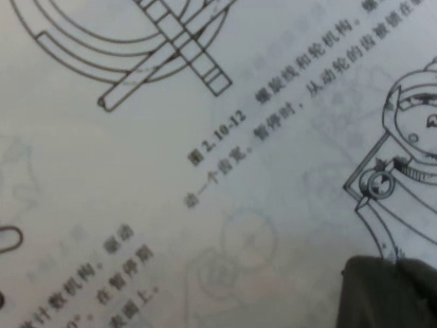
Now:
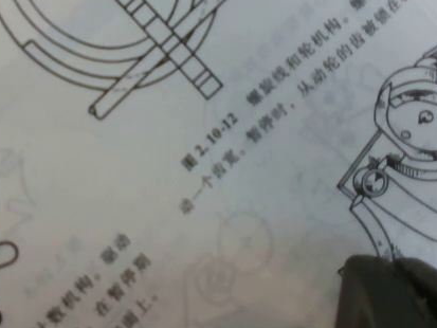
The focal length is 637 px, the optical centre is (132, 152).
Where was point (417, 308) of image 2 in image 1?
on the gripper
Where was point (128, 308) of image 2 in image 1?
[129, 298]
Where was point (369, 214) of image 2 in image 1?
[375, 216]
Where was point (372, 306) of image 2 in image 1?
on the gripper
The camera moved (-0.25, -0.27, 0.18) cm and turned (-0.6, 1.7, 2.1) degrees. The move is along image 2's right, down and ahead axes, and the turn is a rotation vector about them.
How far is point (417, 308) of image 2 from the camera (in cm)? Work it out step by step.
Match in image 1: it moves with the camera, so can't triangulate
Depth ~ 9.5 cm
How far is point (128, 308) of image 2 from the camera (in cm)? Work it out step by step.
Match in image 1: (129, 298)
Lens distortion: small
With the camera's turn undone = (129, 298) rotated by (0.6, -1.7, -2.1) degrees = (115, 291)
Disparity in y = 291 - 308 = -17 px
Pixels from centre = 291 - 152 = 139 px
Depth = (focal length * move down - pixels from centre * move ahead) / disparity = (637 * (-0.27) - 139 * 0.18) / (-17) = (-171.99 - 25.02) / (-17) = -197.01 / (-17) = 11.6 cm
